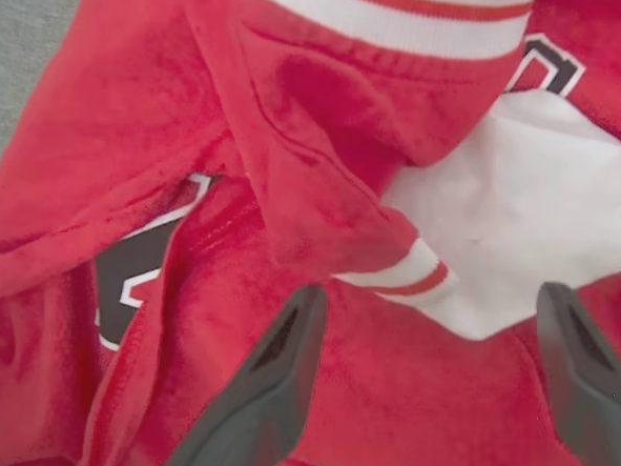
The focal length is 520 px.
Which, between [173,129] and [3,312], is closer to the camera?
[173,129]

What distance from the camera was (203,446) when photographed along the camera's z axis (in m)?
0.075

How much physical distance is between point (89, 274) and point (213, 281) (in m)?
0.042

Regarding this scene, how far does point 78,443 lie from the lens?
19.1 cm

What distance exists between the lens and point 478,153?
129 mm

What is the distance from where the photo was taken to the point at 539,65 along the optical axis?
0.137 metres

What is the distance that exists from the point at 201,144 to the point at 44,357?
0.294 feet

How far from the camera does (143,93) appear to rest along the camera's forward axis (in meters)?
0.152

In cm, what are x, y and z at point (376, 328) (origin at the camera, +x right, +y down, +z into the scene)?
(2.1, 3.1, 16.8)

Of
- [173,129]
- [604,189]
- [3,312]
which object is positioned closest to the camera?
[604,189]

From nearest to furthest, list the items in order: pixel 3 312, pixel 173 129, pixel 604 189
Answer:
pixel 604 189 < pixel 173 129 < pixel 3 312

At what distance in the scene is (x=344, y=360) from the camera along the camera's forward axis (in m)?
0.172

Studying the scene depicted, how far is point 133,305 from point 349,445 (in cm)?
8.3

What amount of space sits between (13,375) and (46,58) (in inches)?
4.15

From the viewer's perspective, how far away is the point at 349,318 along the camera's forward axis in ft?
0.552

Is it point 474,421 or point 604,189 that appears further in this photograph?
point 474,421

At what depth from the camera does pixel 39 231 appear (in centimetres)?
17.3

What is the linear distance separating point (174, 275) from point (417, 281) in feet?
0.257

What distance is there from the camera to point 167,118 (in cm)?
15.5

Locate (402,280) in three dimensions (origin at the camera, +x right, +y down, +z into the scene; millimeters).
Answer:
(23, 12, 128)

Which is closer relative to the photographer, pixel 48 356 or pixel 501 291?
pixel 501 291

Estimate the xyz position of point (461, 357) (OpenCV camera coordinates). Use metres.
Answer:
(0.048, 0.040, 0.164)

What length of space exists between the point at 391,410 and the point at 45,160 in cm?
12.9
